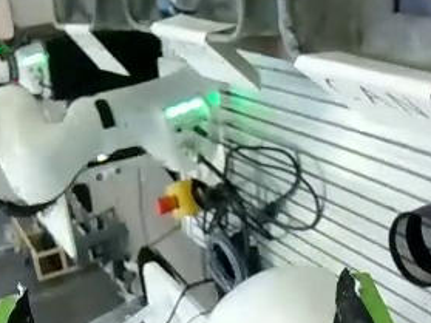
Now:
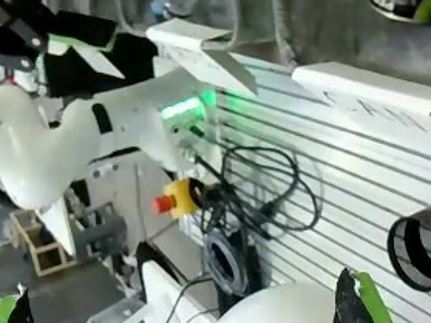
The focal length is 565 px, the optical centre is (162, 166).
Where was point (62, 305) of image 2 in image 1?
[63, 309]
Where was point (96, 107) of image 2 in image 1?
[99, 102]
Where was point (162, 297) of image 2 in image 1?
[163, 298]
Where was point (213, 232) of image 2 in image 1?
[215, 232]
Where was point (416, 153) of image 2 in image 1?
[418, 151]
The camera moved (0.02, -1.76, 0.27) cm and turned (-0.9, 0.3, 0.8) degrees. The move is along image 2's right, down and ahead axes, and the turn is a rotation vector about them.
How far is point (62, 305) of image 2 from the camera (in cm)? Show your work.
Match in image 1: (63, 309)
Lens distortion: too large to triangulate
Estimated depth ~ 457.1 cm
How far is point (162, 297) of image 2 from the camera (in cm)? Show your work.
Match in image 1: (163, 298)
Lens distortion: small
Corrected for the turn = (163, 298) rotated by (0.9, -0.3, -0.8) degrees = (162, 289)
Disparity in y = 289 - 297 = -8 px, too small to triangulate
Estimated depth ~ 121.2 cm
